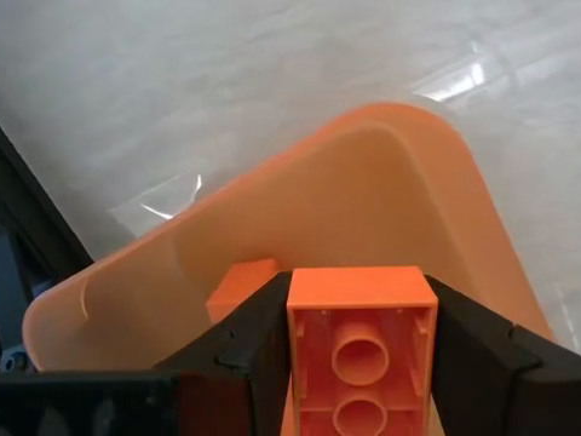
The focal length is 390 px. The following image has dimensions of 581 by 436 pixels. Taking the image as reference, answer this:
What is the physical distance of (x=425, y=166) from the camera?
0.452 feet

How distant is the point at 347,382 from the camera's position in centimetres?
8.4

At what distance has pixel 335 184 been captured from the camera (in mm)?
148

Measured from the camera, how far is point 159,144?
15.9 centimetres

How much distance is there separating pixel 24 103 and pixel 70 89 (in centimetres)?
2.2

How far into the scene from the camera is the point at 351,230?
0.153 metres

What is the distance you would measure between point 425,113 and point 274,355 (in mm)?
104

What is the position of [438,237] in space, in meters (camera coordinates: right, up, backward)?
(0.057, -0.008, -0.145)

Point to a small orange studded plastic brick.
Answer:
(361, 345)

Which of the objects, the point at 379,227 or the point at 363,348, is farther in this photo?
the point at 379,227

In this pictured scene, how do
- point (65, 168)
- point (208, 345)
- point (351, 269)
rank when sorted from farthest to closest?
point (65, 168), point (351, 269), point (208, 345)

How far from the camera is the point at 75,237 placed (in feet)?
0.590

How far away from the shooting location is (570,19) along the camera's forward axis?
0.118 m

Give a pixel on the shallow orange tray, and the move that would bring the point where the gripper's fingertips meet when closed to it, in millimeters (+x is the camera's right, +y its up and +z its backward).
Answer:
(413,182), offset (27, 33, -32)

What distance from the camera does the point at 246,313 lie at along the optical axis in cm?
8.0

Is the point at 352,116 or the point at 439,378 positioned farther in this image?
the point at 352,116

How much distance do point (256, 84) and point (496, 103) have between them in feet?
0.280

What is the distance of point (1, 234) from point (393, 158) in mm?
156

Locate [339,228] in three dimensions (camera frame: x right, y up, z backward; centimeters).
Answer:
(2.0, -0.4, -15.3)
